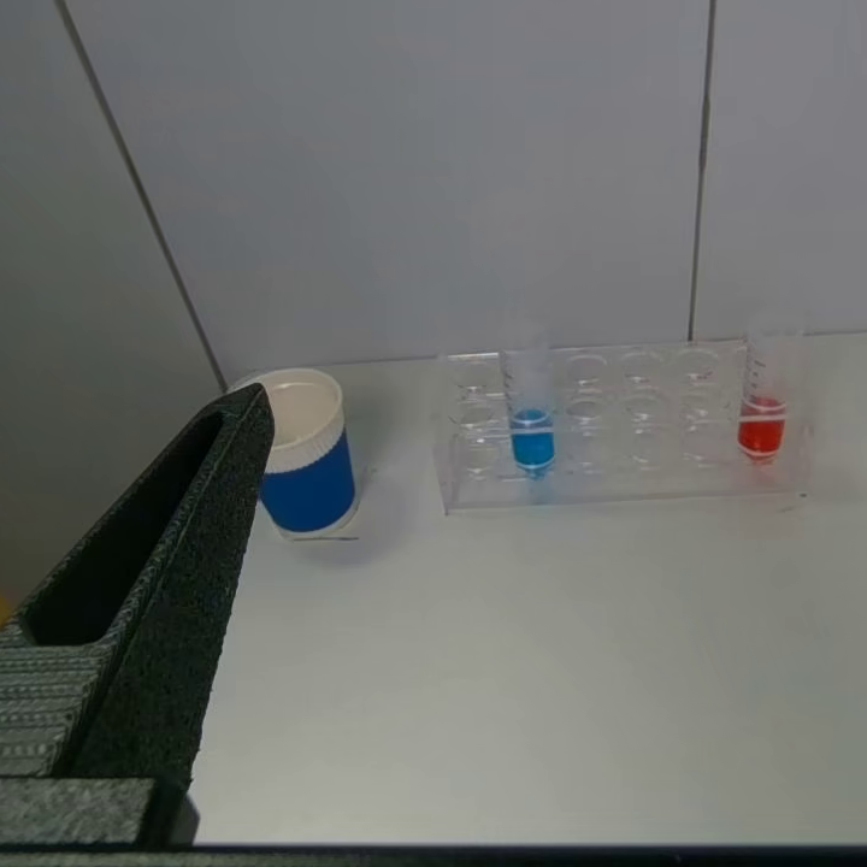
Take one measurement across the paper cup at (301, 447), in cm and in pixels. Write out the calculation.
Actual size ≈ 10.9 cm
Opposite edges: (285, 370), (319, 534)
Size in pixels = √((319 - 285)² + (534 - 370)²) = 167 px
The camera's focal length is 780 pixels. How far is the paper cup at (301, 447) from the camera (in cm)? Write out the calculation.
Distance = focal length × actual size / size in pixels = 780 × 10.9 / 167 = 50.9 cm
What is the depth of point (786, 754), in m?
0.379
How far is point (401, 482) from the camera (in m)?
0.547
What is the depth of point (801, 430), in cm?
53.9
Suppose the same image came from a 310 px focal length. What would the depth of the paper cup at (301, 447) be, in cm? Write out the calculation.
Distance = focal length × actual size / size in pixels = 310 × 10.9 / 167 = 20.2 cm
